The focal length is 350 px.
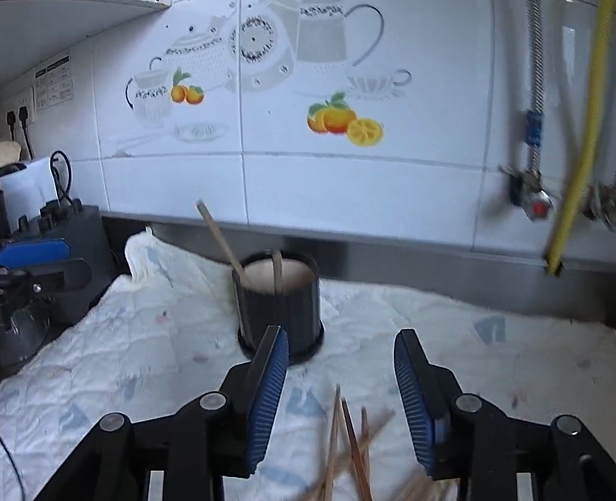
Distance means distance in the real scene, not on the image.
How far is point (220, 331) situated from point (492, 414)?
1.451 ft

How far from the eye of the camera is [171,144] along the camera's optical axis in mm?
509

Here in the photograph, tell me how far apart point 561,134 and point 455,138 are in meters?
0.145

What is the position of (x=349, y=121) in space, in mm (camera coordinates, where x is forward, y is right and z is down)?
(414, 51, -164)

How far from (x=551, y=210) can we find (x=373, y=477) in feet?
1.277

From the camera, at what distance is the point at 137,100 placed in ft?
1.616

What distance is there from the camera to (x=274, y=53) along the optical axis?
401 millimetres

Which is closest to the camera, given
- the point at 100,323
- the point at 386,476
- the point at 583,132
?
the point at 386,476

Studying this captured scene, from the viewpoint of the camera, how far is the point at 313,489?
0.846 feet

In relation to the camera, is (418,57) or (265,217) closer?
(418,57)

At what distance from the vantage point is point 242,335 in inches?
17.04

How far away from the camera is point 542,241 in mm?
394

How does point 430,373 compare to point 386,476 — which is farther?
point 386,476

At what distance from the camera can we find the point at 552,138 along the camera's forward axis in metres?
0.335

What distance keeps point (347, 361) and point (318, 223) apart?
198 mm

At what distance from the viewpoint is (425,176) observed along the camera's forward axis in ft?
1.360

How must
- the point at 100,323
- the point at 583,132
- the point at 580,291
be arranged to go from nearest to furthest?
the point at 583,132, the point at 580,291, the point at 100,323

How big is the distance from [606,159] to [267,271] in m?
0.475

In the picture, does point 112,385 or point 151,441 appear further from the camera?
point 112,385

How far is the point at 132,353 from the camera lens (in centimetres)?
42.0

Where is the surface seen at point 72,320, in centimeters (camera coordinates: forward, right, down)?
(46.8, -39.5, 11.6)

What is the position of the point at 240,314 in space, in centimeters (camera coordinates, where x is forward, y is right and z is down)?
(40.5, -8.2, 7.6)

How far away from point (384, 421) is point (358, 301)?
186 millimetres
